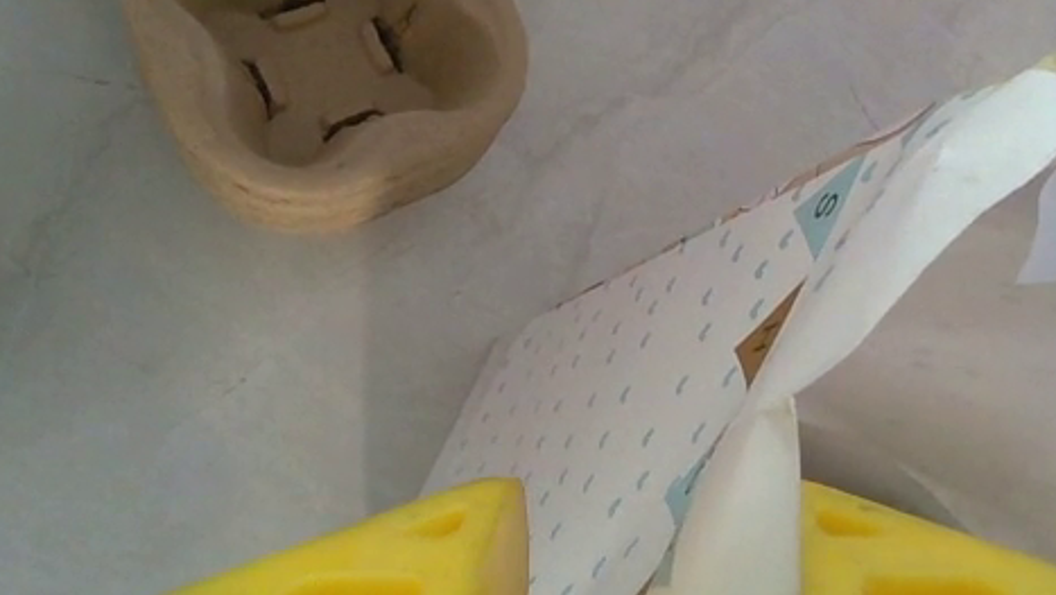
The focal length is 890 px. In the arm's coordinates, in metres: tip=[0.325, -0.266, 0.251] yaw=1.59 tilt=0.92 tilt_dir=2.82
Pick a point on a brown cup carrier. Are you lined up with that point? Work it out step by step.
Brown cup carrier: pixel (322, 16)
Going straight down, the gripper lands at: (641, 526)
Gap right in the picture: about -0.036 m
Gap up in the picture: about 0.166 m
Picture right, in the arm's axes = (cos(yaw), sin(yaw)) = (cos(1.59), sin(1.59)) = (-0.019, 1.000)
Picture up, in the arm's axes = (-sin(yaw), cos(yaw)) = (-1.000, -0.019)
Move = gap right * picture right + gap up * picture up = -0.036 * (-0.019, 1.000) + 0.166 * (-1.000, -0.019) = (-0.165, -0.039) m
Target = tip + move = (0.325, -0.266) + (-0.165, -0.039) = (0.160, -0.305) m
Length of the move = sqrt((-0.165)^2 + (-0.039)^2) = 0.170 m
Lined up (within 0.02 m)? 0.170 >= 0.02, so no
